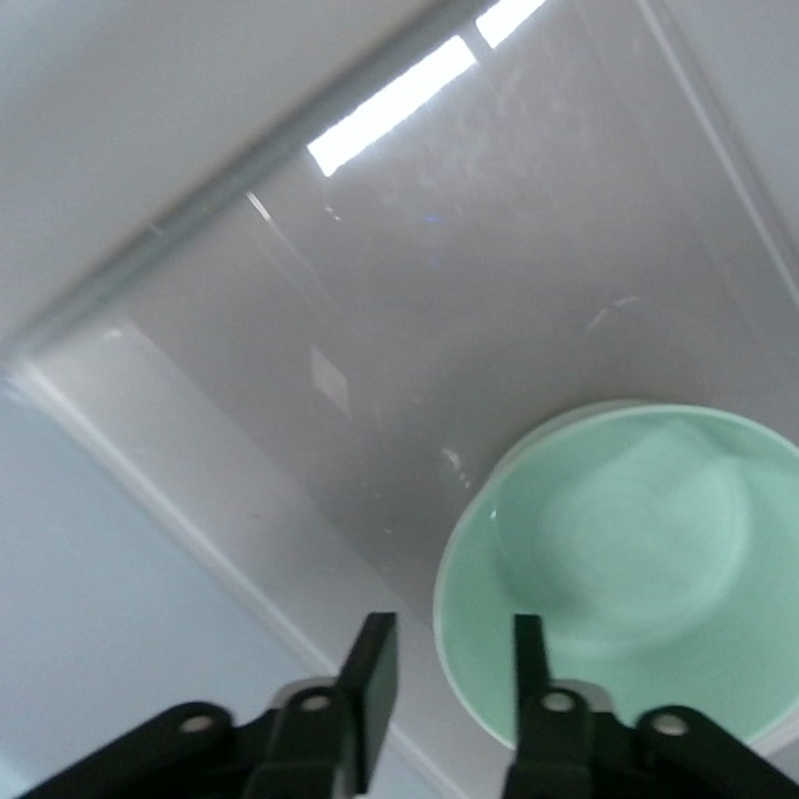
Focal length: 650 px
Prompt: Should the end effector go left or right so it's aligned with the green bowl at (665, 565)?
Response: right

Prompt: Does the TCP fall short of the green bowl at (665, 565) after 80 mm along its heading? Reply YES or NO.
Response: NO.

